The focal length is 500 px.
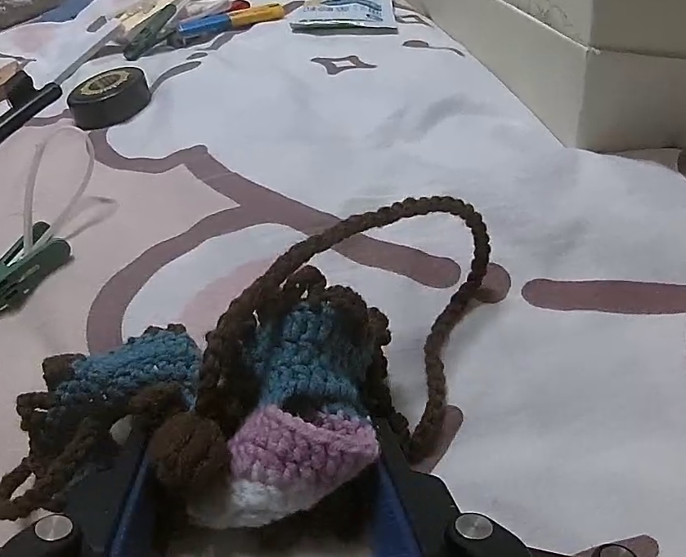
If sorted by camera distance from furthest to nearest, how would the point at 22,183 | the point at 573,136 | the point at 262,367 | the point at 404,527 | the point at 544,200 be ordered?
the point at 22,183
the point at 573,136
the point at 544,200
the point at 262,367
the point at 404,527

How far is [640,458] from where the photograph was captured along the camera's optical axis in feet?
0.332

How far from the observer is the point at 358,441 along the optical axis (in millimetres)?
92

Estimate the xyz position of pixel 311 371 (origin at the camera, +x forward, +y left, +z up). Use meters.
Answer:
(0.098, 0.006, -0.018)

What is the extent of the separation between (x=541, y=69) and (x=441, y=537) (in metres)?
0.205

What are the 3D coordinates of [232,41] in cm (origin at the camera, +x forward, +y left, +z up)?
(30.7, 6.9, 16.1)

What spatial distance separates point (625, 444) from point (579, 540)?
0.028m

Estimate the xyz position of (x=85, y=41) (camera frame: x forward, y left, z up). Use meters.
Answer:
(0.398, 0.235, 0.233)

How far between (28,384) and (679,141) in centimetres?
29.3

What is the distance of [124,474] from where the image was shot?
0.083 metres

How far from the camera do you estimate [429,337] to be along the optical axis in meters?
0.136

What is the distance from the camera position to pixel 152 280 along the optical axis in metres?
0.160

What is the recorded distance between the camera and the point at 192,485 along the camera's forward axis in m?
0.085

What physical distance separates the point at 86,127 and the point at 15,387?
17.7cm

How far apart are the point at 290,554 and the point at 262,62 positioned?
25.6cm

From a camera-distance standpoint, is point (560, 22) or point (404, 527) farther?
point (560, 22)

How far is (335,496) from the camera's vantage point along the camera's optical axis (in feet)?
0.342

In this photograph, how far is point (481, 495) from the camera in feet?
0.336

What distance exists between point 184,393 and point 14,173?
0.218 meters

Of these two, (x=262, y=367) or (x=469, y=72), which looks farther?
(x=469, y=72)

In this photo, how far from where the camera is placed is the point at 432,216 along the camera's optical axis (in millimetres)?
167

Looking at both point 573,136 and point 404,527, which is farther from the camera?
point 573,136

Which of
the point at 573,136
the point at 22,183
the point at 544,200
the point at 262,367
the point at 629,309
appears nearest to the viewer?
the point at 262,367
